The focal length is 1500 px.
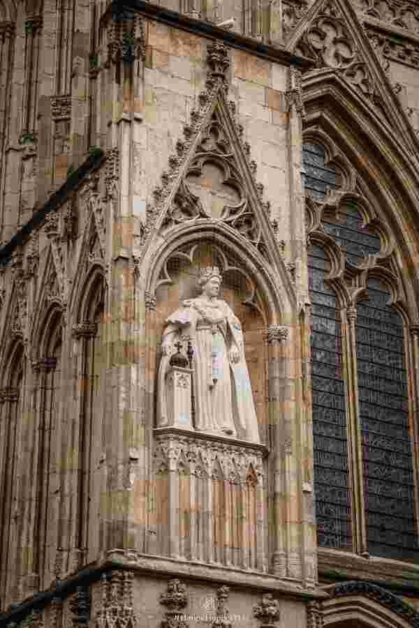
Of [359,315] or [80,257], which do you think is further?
[359,315]

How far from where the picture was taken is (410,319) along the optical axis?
942 inches

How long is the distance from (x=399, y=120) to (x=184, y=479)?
9371 mm

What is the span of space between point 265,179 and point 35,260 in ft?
11.9

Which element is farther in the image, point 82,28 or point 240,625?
point 82,28

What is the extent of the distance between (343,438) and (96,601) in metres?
6.22

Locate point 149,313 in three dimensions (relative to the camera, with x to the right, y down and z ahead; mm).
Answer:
(-760, -4, 18828)

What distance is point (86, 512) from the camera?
18703mm

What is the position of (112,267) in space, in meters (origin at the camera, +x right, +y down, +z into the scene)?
(-1.22, -0.58, 18.81)

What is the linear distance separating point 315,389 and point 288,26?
6.48m

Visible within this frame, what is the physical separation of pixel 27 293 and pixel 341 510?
554 centimetres

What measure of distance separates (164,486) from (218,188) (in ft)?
14.5

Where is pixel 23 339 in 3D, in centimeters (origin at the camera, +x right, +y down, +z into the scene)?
(-266, 36, 2134)

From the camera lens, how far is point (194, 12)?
2133 cm

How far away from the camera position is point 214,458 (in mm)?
18469

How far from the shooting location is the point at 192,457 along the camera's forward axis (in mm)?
18312

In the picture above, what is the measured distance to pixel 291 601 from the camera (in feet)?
59.6

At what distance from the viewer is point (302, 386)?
1956 cm

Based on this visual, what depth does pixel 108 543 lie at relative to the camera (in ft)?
56.9

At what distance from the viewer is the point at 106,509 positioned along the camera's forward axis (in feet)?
57.9
